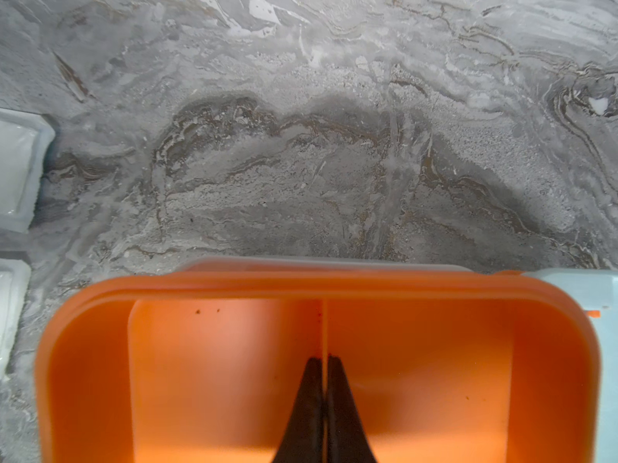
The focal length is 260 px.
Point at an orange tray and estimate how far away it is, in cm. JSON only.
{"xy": [171, 359], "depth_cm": 10.6}
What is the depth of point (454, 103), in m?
0.266
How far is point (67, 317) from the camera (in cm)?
8.6
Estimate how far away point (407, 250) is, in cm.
25.0
